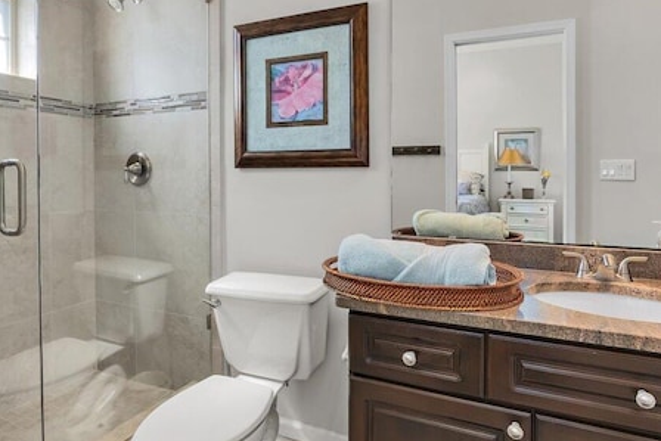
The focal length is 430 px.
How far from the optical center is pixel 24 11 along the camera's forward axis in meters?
2.07

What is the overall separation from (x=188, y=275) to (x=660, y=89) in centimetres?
206

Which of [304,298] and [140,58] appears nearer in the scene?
[304,298]

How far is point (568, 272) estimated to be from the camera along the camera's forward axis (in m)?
1.46

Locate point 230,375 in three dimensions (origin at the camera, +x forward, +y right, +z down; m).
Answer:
(2.21, -0.49, 0.76)

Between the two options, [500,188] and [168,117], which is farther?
[168,117]

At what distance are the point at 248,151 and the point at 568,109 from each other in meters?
1.31

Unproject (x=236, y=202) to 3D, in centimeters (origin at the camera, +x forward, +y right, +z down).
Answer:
(208, -45, -9)

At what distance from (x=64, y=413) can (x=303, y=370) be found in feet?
3.52

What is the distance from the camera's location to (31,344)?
6.88ft

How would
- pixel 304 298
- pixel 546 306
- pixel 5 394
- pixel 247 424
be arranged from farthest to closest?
pixel 5 394, pixel 304 298, pixel 247 424, pixel 546 306

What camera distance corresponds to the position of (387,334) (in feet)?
3.75

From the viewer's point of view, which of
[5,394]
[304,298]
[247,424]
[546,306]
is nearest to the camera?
[546,306]

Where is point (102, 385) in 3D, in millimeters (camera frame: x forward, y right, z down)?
(2108, -1079, 776)

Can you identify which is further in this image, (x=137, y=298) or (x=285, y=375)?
(x=137, y=298)

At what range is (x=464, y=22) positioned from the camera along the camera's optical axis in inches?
60.9

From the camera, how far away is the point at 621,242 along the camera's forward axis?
4.62 feet

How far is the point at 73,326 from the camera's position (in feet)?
7.01

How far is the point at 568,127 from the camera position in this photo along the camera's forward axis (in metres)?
1.42

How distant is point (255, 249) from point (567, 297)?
4.24ft

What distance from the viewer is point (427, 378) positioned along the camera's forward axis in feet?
3.61

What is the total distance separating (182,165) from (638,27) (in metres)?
1.93

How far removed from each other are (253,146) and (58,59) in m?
1.03
